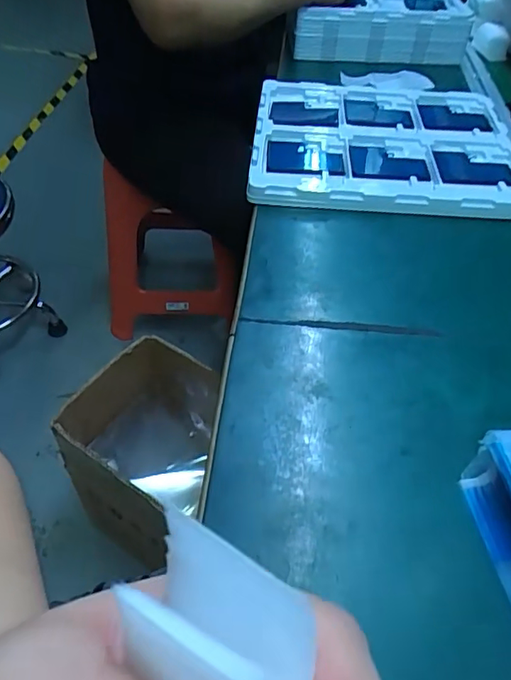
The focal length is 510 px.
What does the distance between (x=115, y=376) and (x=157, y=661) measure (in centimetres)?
81.1

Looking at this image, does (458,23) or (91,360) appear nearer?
(458,23)

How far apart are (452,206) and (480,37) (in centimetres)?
50.1

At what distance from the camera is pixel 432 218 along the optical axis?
540 millimetres

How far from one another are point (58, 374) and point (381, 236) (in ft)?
3.397

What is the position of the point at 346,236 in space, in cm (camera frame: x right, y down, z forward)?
(9.3, -10.5, 51.9)

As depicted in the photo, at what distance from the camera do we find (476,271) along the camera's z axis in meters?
0.487

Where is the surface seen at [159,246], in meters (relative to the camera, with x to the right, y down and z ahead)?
(-0.290, -0.283, 1.562)

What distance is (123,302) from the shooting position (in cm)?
129.9

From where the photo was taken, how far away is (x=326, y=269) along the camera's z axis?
18.94 inches

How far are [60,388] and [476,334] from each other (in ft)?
3.640

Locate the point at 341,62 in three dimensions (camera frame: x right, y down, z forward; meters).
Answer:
(0.138, -0.449, 0.822)

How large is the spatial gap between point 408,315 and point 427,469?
0.146 m

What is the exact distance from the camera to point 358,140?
61.6 centimetres

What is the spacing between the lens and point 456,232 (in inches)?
20.72

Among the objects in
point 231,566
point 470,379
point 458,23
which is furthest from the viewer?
point 458,23

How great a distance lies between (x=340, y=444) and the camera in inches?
14.31

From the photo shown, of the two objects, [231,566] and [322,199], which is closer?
[231,566]

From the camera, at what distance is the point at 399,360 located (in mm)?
412

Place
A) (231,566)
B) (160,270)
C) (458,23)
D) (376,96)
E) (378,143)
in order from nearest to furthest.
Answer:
(231,566) → (378,143) → (376,96) → (458,23) → (160,270)

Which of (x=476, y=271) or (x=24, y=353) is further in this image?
(x=24, y=353)

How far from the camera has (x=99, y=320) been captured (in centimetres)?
134.6

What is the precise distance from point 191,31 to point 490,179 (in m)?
0.498
